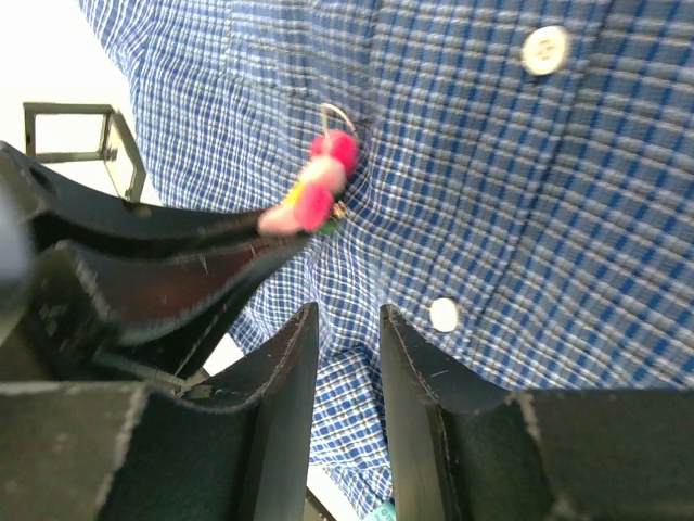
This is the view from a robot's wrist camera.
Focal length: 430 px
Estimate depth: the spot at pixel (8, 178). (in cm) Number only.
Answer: 9
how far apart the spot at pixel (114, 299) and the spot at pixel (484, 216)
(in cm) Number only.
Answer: 11
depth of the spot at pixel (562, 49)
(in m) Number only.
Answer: 0.12
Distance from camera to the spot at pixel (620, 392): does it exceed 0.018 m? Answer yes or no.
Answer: Yes.
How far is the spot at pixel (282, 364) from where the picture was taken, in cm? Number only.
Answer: 9
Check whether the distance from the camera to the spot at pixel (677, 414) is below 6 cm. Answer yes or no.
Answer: Yes.
